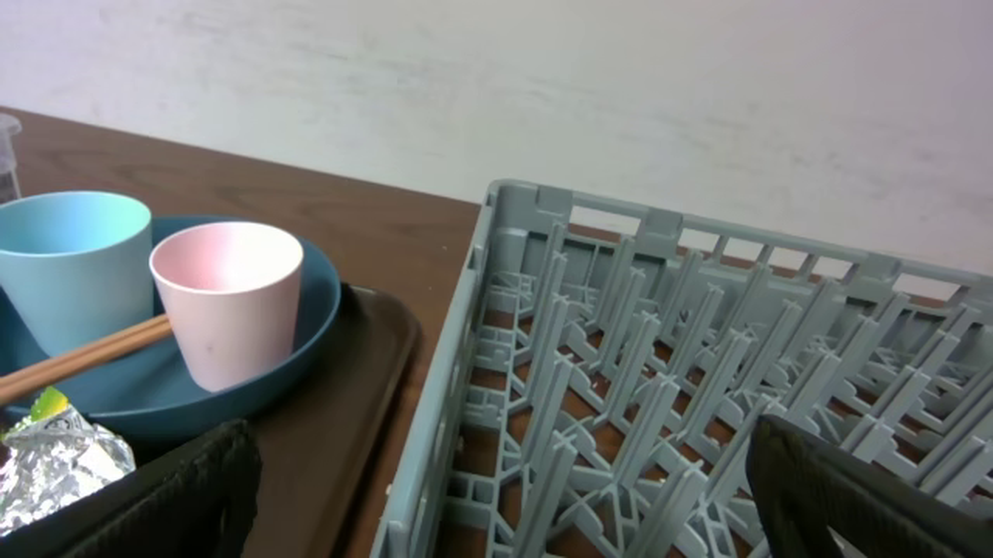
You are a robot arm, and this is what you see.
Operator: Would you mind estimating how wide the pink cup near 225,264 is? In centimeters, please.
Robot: 6.8 cm.
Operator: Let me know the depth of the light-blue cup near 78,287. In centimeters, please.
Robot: 25.7 cm.
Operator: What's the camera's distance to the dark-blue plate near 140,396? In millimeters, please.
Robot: 283 mm.
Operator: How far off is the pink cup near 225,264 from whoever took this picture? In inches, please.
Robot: 11.9 in.
